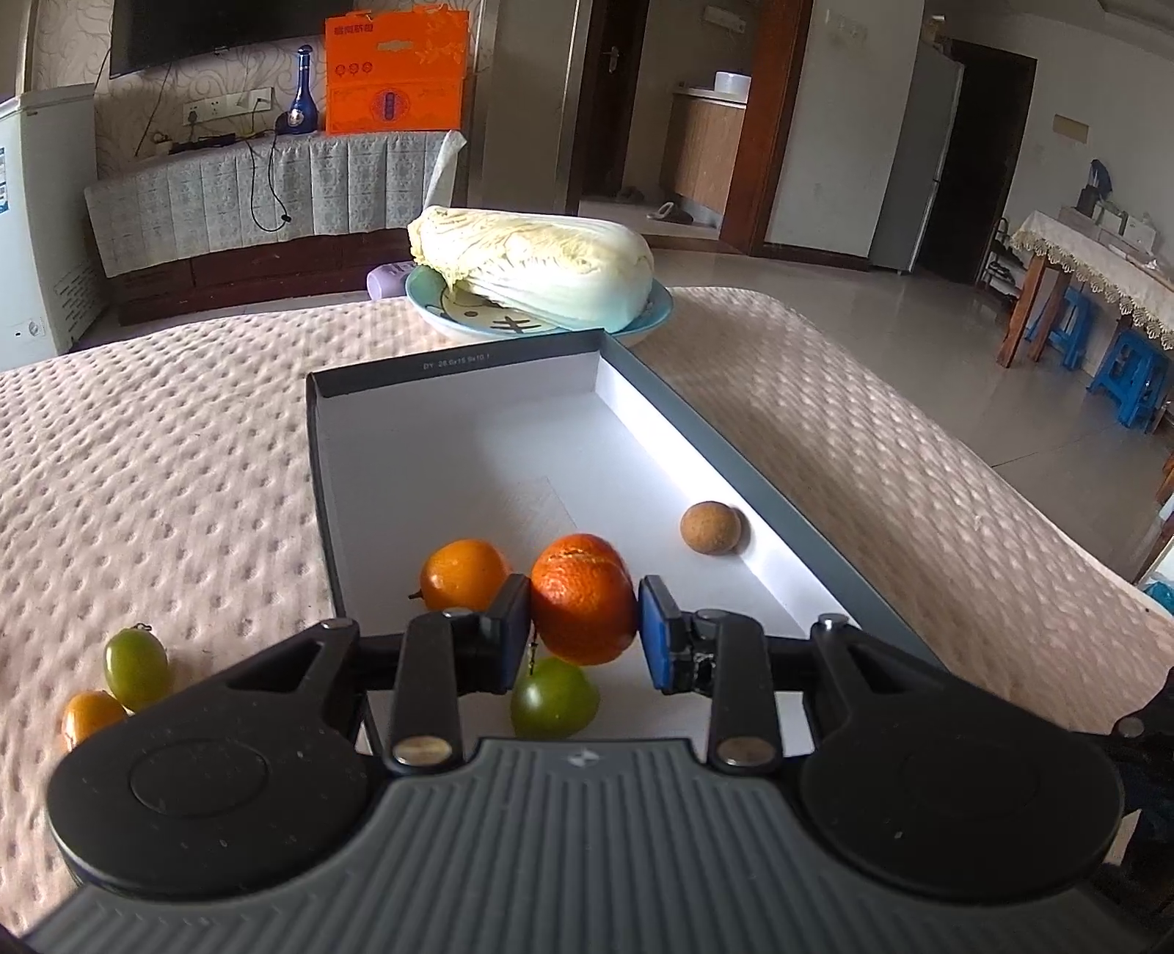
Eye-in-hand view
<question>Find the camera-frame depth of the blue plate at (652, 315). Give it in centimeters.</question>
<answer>about 38.5 cm</answer>
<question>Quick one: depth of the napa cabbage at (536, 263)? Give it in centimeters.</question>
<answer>about 35.6 cm</answer>
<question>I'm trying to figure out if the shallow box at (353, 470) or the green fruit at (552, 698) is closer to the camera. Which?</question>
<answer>the green fruit</answer>
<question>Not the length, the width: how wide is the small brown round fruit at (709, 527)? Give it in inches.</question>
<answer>about 1.1 in</answer>
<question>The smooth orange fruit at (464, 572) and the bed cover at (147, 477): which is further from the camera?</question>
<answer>the bed cover</answer>
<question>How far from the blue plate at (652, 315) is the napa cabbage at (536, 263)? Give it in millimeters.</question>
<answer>about 92 mm</answer>
